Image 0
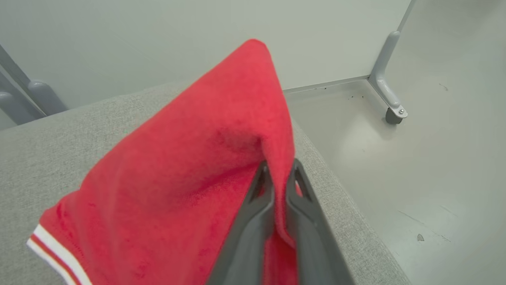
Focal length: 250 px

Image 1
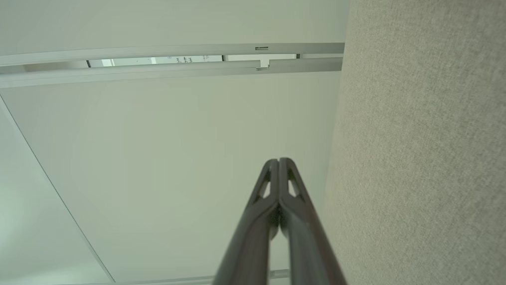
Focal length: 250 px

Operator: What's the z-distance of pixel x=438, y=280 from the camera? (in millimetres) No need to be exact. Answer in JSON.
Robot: {"estimate_mm": 168}
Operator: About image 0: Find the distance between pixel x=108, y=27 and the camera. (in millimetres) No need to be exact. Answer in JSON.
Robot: {"estimate_mm": 534}
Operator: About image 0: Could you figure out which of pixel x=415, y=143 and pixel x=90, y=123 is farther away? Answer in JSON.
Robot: {"estimate": "pixel x=415, y=143"}
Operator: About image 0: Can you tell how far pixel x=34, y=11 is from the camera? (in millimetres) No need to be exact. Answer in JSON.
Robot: {"estimate_mm": 470}
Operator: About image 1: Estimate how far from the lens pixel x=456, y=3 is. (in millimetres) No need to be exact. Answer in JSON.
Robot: {"estimate_mm": 142}
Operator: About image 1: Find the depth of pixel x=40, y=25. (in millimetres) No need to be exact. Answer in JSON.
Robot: {"estimate_mm": 652}
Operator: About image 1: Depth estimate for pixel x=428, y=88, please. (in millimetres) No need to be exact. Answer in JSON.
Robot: {"estimate_mm": 171}
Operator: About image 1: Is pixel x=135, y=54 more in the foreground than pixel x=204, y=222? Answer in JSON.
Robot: {"estimate": true}
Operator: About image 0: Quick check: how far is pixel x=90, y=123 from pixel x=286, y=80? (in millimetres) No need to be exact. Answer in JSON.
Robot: {"estimate_mm": 587}
